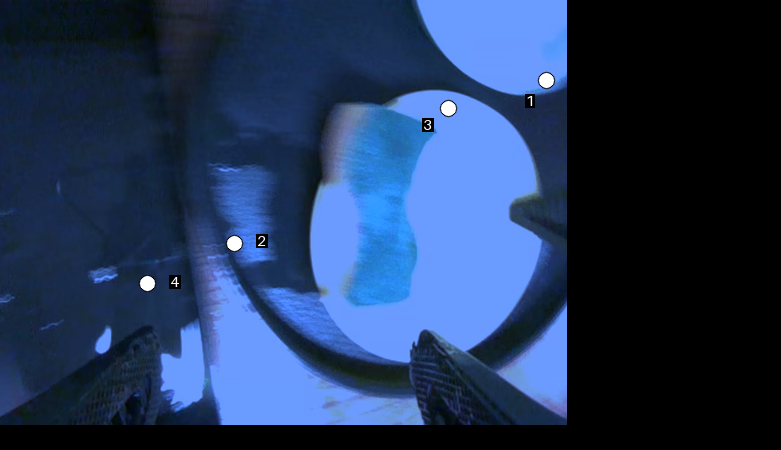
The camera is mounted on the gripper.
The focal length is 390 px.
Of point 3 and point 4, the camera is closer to point 4.
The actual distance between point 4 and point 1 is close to 318 mm.
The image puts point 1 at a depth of 286 mm.
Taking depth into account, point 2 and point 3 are 180 mm apart.
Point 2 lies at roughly 236 mm from the camera.
